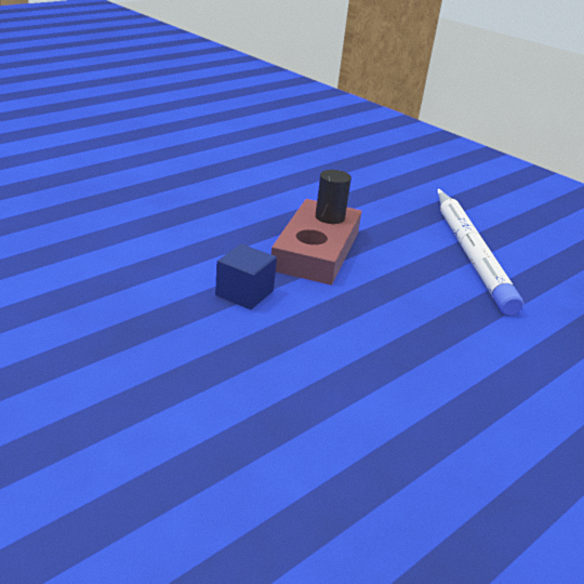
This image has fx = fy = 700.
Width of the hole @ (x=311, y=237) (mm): 18 mm
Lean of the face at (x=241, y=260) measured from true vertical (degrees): 90°
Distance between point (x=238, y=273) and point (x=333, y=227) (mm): 85 mm
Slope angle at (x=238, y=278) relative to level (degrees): 90°
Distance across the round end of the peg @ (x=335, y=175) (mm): 18 mm
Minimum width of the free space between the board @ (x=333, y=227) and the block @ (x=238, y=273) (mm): 18 mm
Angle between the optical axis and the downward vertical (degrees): 57°
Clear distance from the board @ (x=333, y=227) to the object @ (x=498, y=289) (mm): 60 mm
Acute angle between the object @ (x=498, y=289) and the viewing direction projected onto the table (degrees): 9°
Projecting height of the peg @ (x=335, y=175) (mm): 27 mm
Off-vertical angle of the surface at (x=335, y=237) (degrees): 90°
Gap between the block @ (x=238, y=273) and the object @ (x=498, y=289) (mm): 120 mm
